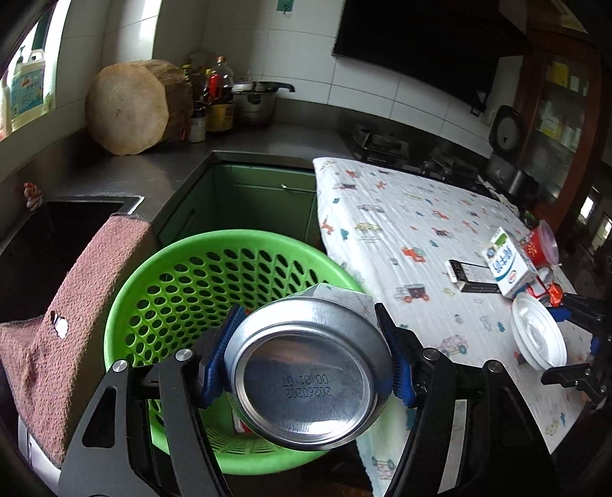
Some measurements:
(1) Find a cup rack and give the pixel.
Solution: No cup rack in view, so I can't say.
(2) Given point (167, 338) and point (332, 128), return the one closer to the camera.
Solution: Point (167, 338).
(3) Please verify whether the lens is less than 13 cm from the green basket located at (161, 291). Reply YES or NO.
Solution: NO.
